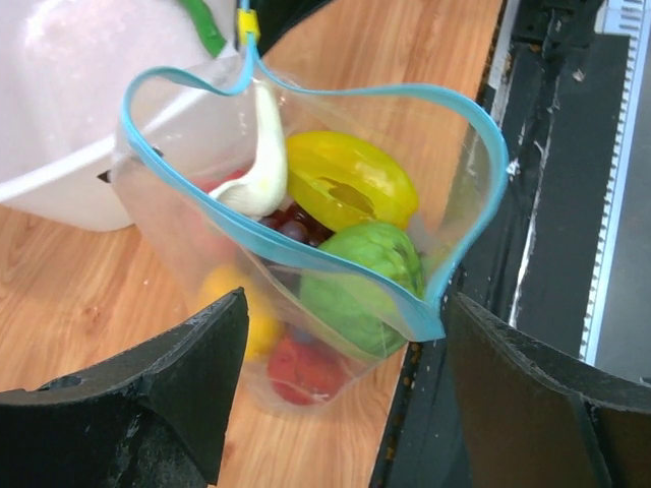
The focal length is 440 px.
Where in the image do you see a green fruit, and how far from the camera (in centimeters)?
(374, 245), 21.9 centimeters

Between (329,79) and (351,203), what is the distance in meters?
0.211

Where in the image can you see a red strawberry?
(303, 368)

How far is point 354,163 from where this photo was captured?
0.255 metres

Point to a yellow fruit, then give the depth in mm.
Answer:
[349,181], 257 mm

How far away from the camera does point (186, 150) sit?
1.079 ft

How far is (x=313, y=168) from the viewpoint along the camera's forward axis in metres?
0.265

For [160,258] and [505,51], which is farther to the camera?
[505,51]

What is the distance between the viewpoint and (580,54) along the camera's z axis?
38.3 centimetres

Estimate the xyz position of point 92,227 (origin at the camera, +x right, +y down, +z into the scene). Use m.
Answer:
(-0.200, -0.014, 0.387)

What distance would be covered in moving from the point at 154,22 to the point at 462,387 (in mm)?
491

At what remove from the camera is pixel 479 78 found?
39.8cm

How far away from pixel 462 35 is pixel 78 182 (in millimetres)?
353

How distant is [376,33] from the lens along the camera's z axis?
16.83 inches

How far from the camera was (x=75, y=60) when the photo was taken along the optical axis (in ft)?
1.553

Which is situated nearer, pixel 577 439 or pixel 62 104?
pixel 577 439

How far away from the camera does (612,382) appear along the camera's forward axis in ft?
0.255

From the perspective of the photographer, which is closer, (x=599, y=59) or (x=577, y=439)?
(x=577, y=439)

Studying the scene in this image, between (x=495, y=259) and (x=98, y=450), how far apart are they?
0.338m

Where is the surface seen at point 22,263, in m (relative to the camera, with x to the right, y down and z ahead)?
(-0.283, 0.019, 0.424)
